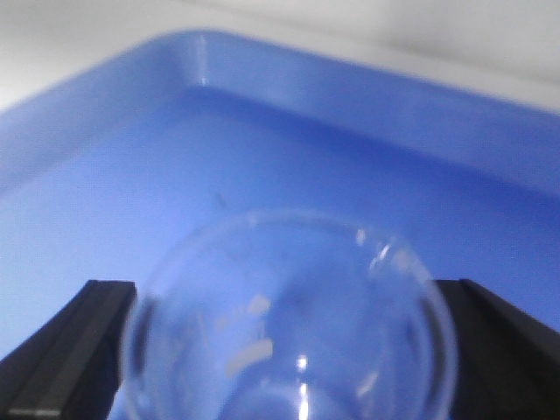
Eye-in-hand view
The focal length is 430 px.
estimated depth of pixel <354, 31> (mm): 362
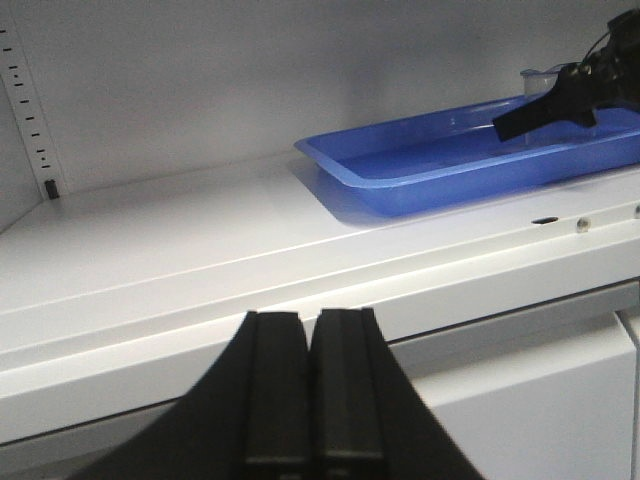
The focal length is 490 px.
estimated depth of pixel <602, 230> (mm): 293
